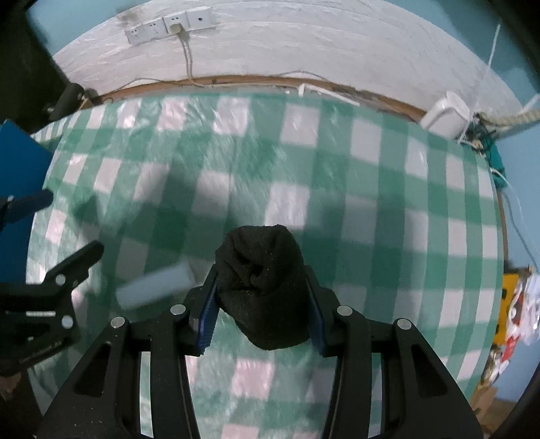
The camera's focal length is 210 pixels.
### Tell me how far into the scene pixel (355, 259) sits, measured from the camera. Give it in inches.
Roughly 5.8 inches

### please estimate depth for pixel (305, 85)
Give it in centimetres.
Roughly 63.0 centimetres

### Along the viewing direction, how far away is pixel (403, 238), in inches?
Roughly 5.8 inches

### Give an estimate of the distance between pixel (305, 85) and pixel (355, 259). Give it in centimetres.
Roughly 71.0 centimetres

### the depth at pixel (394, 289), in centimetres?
Roughly 13.9 centimetres

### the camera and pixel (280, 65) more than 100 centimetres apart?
No

